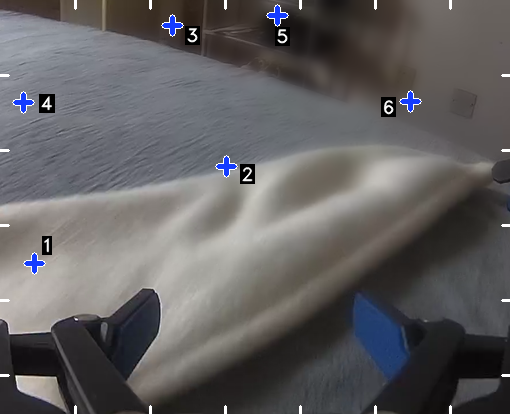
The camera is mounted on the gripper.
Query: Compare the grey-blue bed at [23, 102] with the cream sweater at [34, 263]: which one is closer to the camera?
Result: cream sweater
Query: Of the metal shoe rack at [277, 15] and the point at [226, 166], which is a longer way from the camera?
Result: metal shoe rack at [277, 15]
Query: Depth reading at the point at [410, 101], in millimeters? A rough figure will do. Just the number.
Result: 1319
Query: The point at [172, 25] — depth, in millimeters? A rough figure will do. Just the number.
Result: 1501
